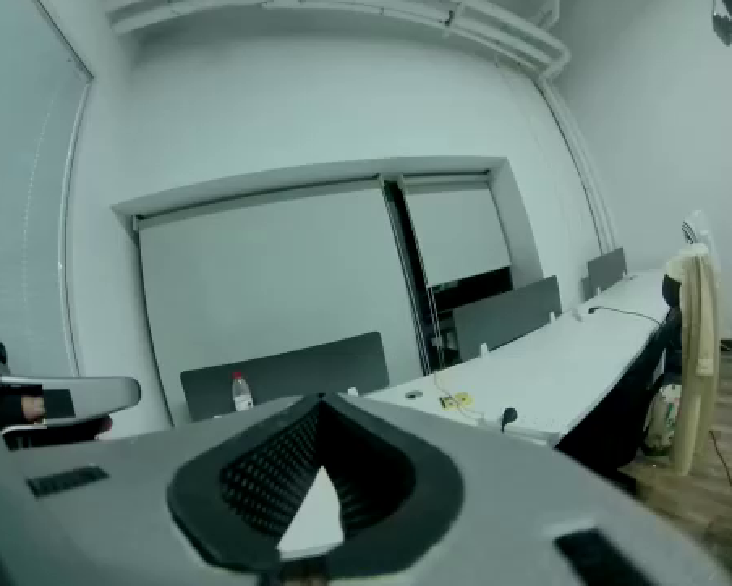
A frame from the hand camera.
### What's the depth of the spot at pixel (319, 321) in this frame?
42.2 inches.

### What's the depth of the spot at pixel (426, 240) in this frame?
52.4 inches.

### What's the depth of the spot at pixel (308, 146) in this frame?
37.6 inches.

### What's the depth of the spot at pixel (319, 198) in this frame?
43.5 inches.

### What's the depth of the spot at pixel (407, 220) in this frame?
52.0 inches.

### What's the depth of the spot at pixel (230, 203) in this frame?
38.3 inches.

